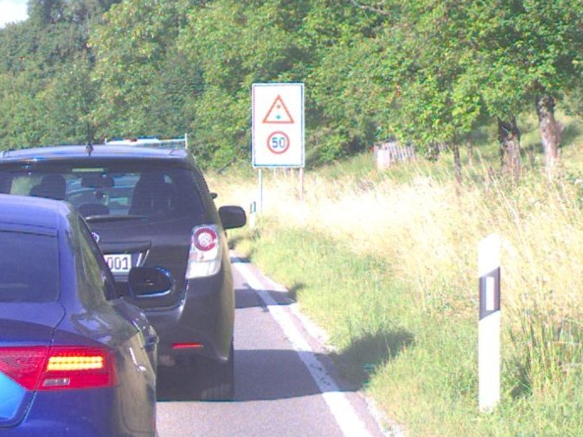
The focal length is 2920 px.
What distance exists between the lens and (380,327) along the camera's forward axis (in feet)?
78.6

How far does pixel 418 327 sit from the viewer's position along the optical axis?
23.2 m

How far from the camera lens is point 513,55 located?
4349cm

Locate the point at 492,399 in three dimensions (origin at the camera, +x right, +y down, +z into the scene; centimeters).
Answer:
(120, 107, 1747)

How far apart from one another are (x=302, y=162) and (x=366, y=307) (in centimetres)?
4329

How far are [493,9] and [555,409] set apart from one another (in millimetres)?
28525

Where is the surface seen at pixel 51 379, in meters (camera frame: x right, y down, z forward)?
(-0.78, 0.52, 9.52)

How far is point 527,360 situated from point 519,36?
26.7 m

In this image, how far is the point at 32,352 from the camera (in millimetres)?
9503

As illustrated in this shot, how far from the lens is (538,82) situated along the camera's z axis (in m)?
43.3

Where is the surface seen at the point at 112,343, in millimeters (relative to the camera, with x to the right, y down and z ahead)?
(-588, 407, 9566)

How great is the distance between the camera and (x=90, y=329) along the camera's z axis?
9.69 metres

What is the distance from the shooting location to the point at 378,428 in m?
16.6

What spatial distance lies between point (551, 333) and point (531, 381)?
1.03ft

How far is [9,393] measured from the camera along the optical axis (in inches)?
373

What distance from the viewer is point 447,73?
162 feet
